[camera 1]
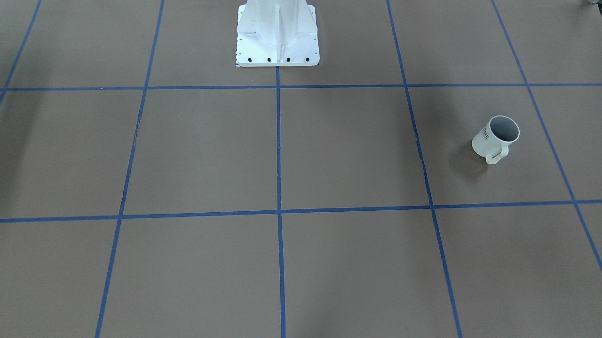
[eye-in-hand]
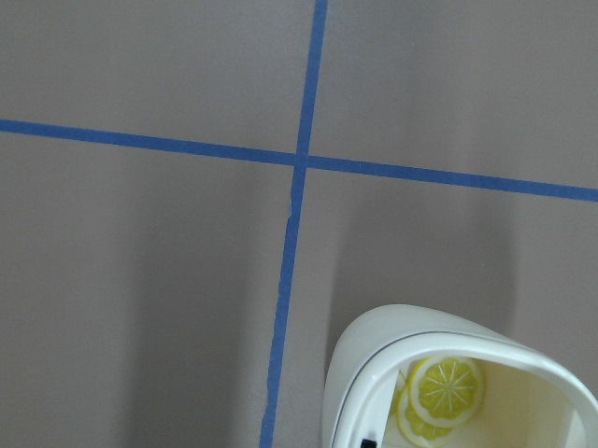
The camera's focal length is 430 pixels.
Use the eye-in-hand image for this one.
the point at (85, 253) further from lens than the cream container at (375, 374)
yes

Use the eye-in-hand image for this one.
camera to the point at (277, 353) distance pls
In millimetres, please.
344 millimetres

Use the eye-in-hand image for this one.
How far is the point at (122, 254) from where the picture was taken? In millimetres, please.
347 millimetres

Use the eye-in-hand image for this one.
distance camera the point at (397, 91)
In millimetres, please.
347 millimetres

